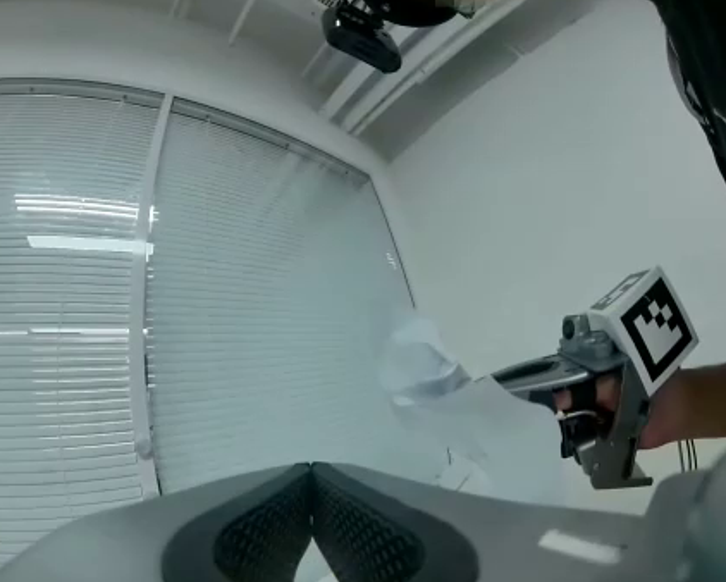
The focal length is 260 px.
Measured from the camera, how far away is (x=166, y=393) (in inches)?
16.52

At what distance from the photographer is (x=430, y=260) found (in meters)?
1.452

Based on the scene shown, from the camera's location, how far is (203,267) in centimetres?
60.7

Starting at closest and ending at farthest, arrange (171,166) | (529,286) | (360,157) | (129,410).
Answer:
(129,410), (171,166), (529,286), (360,157)

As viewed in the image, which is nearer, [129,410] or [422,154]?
[129,410]

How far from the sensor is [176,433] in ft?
1.307

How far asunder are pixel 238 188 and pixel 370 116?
124.0cm

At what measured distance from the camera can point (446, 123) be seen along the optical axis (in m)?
1.574

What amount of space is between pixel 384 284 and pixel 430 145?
106.5cm

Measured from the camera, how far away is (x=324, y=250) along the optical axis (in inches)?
38.11

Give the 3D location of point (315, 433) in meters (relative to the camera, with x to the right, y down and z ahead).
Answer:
(-0.122, 0.388, 0.631)

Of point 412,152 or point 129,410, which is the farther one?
point 412,152

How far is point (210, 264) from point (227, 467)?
1.697ft

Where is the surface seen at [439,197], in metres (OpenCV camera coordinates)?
(0.443, -0.544, 1.504)

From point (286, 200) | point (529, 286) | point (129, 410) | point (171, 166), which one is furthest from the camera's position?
point (529, 286)

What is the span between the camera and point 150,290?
0.483 m

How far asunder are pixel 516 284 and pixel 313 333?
0.958 metres

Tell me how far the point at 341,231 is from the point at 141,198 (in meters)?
0.736

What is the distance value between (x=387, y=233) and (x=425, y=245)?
0.248m

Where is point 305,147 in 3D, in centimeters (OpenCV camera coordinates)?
(-25.4, -69.9, 118.7)

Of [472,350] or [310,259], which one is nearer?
[310,259]

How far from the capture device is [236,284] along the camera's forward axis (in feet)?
2.150

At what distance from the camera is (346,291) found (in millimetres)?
963
